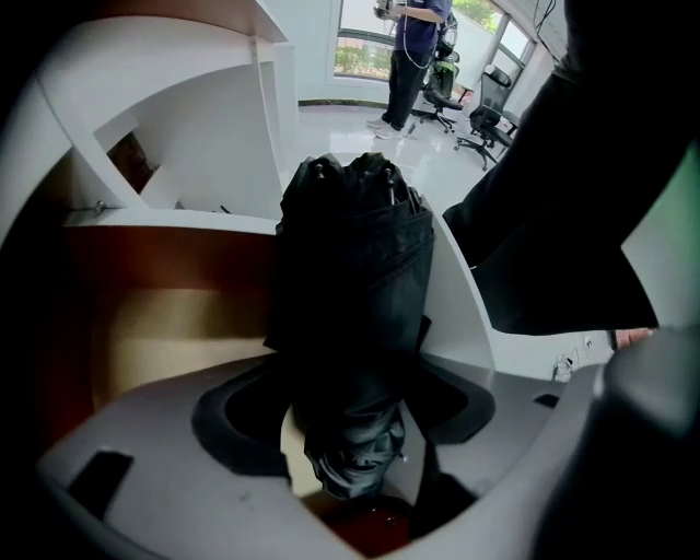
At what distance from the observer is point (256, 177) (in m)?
0.592
